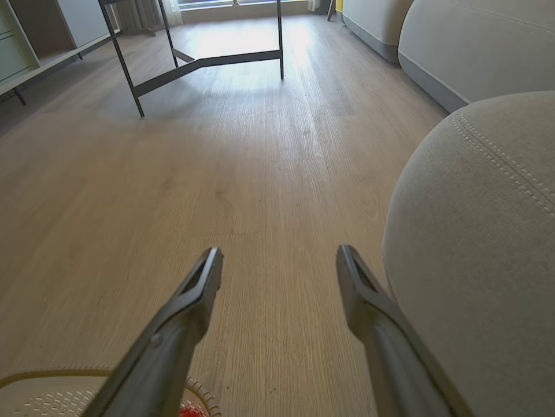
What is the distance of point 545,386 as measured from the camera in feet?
0.512

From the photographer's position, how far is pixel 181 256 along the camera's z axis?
60.7 centimetres

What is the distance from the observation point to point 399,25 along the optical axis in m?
1.282

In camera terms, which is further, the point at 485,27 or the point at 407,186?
the point at 485,27

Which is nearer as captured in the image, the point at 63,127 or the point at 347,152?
the point at 347,152

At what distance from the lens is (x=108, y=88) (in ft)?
4.953

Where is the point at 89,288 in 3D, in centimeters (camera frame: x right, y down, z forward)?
(-37.9, 16.1, 56.9)

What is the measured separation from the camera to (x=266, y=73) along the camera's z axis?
1473 millimetres

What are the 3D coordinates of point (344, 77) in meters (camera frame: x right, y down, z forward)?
(0.314, -0.611, 1.327)

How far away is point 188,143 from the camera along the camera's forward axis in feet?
3.233

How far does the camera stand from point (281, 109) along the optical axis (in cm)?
111.9

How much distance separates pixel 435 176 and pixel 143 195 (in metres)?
0.730

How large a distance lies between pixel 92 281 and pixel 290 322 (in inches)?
16.42

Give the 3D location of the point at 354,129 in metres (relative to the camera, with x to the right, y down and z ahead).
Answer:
(0.258, -0.265, 0.954)

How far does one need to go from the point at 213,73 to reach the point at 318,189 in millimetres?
1155

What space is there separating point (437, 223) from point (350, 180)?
1.629 ft

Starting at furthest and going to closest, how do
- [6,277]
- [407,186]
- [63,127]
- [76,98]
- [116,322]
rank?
[76,98]
[63,127]
[6,277]
[116,322]
[407,186]

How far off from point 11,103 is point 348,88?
180.0 centimetres

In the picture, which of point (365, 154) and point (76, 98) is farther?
point (76, 98)

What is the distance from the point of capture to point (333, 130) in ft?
3.149

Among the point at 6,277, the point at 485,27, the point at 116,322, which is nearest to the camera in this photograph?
the point at 116,322

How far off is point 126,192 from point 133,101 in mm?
749

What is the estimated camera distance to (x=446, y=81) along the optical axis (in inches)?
35.52
